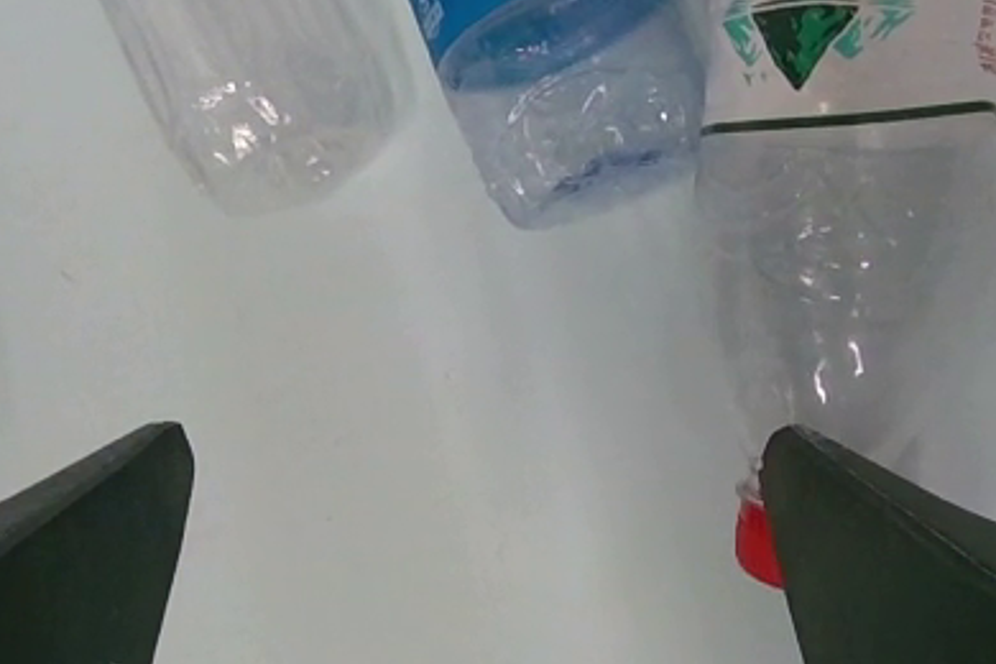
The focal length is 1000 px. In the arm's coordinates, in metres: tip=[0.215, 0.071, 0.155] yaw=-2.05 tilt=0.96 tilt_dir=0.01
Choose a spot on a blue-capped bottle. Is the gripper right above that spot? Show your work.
Blue-capped bottle: pixel (547, 8)
Spot straight below the gripper: (711, 367)
Error right in the image ≈ -0.035 m
Error up in the image ≈ 0.082 m
Image right, in the arm's axes = (cos(yaw), sin(yaw)) = (cos(-2.05), sin(-2.05)) = (-0.461, -0.887)
Image up, in the arm's axes = (-sin(yaw), cos(yaw)) = (0.887, -0.461)
Move = error right × image right + error up × image up = -0.035 × (-0.461, -0.887) + 0.082 × (0.887, -0.461) = (0.089, -0.007) m
Target = tip + move = (0.215, 0.071) + (0.089, -0.007) = (0.304, 0.064) m
Length of the move = √(0.089² + (-0.007)²) = 0.089 m
Lined up (within 0.02 m)? 0.089 ≥ 0.02, so no
